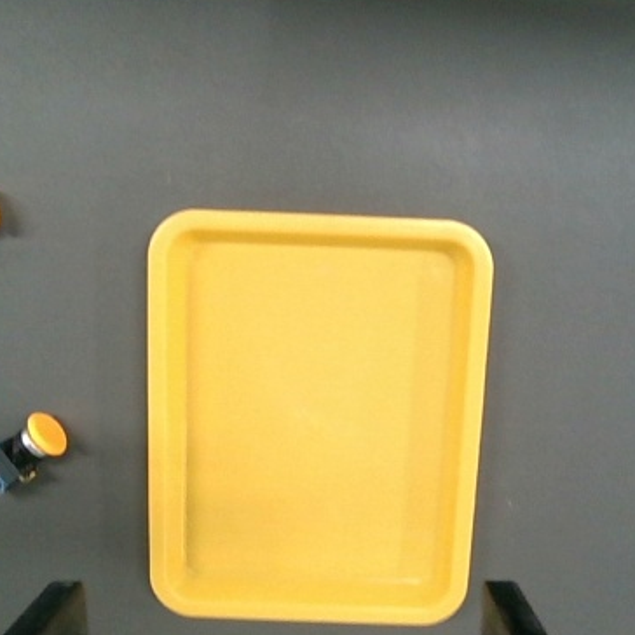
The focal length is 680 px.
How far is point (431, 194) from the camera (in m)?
0.539
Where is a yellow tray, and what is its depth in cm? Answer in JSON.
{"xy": [320, 342], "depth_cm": 55.5}
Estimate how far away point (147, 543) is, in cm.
58.9
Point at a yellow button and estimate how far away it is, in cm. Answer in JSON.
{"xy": [44, 430], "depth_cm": 55.1}
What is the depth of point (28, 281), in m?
0.553
